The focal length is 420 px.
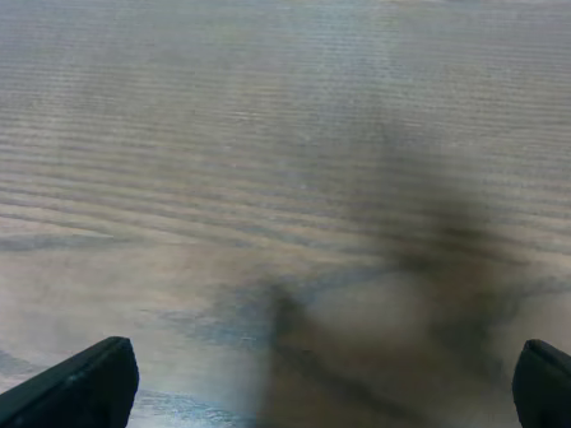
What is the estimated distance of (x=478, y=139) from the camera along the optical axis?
212mm

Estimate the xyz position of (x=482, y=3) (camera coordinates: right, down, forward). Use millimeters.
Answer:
(127, -136, 255)

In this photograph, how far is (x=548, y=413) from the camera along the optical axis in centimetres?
7.7

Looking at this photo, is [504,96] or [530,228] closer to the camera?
[530,228]

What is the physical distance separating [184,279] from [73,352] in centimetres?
5.7

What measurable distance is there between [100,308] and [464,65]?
23.5 cm

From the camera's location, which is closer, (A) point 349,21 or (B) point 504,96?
(B) point 504,96

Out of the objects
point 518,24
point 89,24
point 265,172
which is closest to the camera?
point 265,172

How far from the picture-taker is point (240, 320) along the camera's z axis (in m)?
0.188

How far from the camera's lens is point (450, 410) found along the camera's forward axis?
159 millimetres

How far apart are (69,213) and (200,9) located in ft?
0.522

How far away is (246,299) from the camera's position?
191 millimetres

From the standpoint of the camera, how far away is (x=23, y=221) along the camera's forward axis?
22.6 centimetres

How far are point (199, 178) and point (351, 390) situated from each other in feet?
0.421

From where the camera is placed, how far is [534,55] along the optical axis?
231mm

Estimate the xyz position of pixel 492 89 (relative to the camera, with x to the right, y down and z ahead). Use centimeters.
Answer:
(11.7, -7.0, 22.4)

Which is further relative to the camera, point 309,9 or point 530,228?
point 309,9

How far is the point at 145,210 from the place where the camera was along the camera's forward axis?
21.9 cm

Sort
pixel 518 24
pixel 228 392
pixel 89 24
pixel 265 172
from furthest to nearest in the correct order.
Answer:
1. pixel 89 24
2. pixel 518 24
3. pixel 265 172
4. pixel 228 392

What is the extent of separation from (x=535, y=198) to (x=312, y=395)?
0.462ft

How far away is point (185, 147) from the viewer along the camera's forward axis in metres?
0.234

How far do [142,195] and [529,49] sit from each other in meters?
0.238

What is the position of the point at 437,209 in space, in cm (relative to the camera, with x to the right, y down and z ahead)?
(7.5, -0.2, 19.8)
